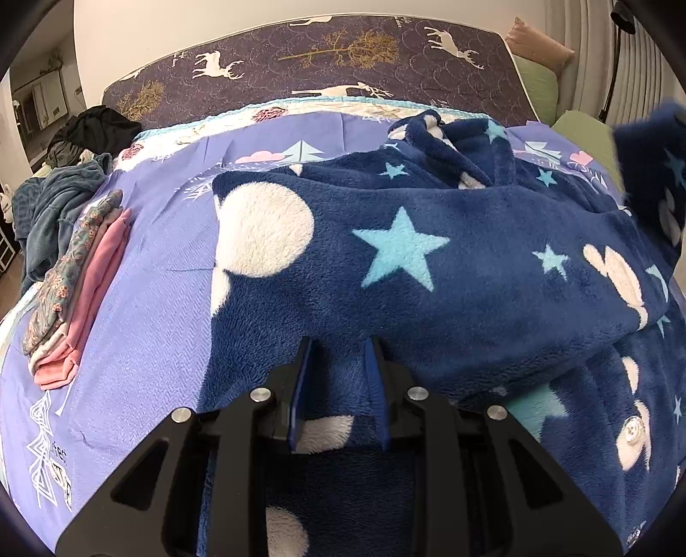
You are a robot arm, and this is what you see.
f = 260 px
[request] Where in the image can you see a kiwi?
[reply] I can't see the kiwi here.
[request] Depth of the lilac bedsheet at 150,300 from the viewer? Roughly is fine. Answer in a sentence.
[reply] I'd estimate 16 cm.
[request] distance from camera to the navy fleece garment at 429,274? Roughly is fine. Tell me briefly.
[reply] Maybe 12 cm.
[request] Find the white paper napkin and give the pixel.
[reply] I can't spot any white paper napkin.
